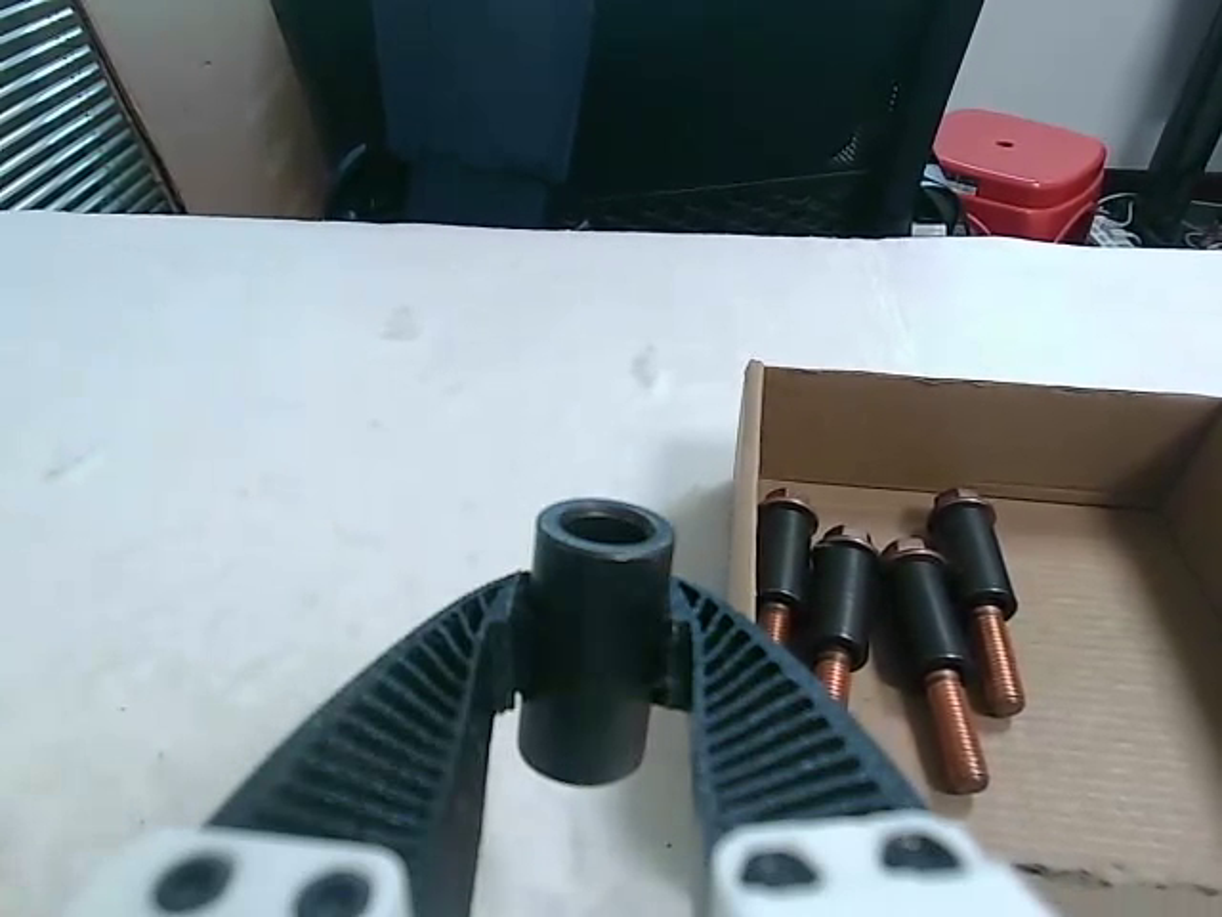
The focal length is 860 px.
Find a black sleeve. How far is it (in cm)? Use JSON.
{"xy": [598, 562], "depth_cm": 11.9}
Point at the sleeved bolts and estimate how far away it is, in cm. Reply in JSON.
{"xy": [841, 600], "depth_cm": 24.1}
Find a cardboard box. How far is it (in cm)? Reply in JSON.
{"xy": [1072, 434], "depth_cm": 27.3}
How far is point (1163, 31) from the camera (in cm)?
183.9
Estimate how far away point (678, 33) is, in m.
0.54
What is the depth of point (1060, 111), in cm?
191.9
